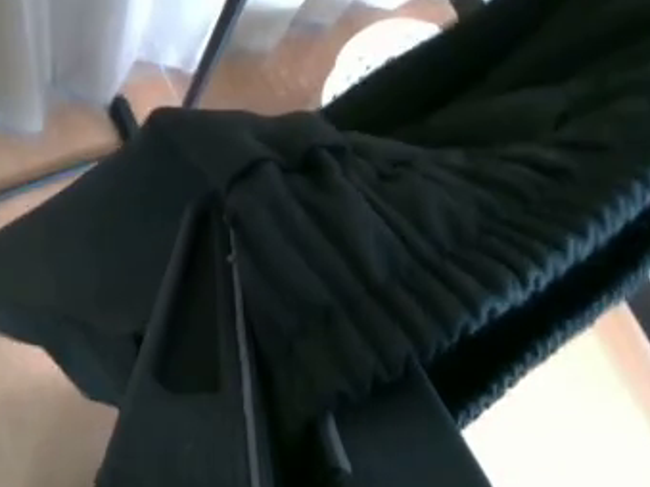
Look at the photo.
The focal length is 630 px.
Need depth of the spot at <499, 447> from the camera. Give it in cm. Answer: 147.0 centimeters
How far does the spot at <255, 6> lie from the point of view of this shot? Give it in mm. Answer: 1277 millimeters
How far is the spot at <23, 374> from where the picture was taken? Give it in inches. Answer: 42.2 inches
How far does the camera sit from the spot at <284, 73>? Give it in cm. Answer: 148.3 centimeters
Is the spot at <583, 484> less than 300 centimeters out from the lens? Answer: Yes
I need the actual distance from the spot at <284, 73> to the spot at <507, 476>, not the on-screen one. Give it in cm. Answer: 102.5 centimeters
